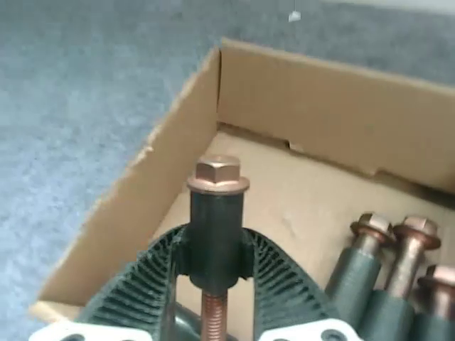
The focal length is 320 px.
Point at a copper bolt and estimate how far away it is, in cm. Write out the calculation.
Location: (416, 234)
Endpoints: (408, 296), (419, 217)
Size in the image = √((419 - 408)² + (296 - 217)²) = 80 px
True size ≈ 3.6 cm
Distance from the camera = focal length · true size / size in the image = 320 · 3.6 / 80 = 14.4 cm
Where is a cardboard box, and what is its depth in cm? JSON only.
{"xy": [257, 102], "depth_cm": 18.1}
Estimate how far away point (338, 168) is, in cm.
18.5
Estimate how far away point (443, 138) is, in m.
0.150
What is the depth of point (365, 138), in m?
0.166
